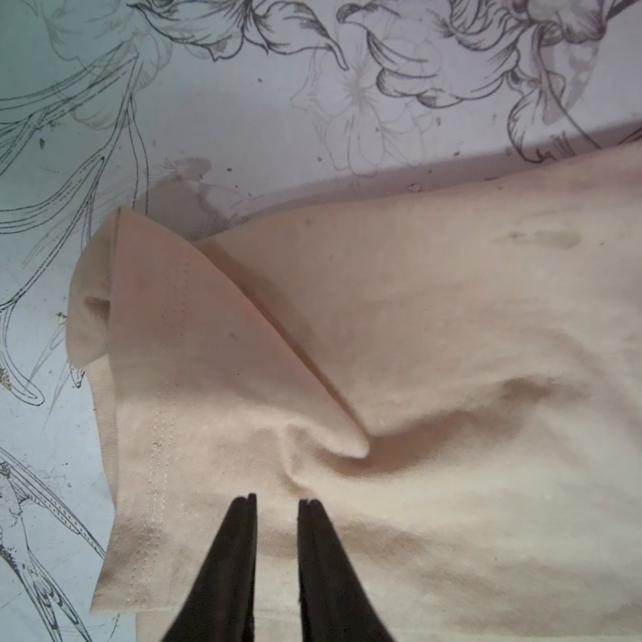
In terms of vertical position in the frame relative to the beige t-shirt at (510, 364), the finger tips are further down.
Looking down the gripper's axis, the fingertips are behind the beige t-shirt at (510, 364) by 44 millimetres.
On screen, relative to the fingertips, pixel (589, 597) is lower.
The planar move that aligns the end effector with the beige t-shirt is 82 millimetres right and 16 millimetres up.
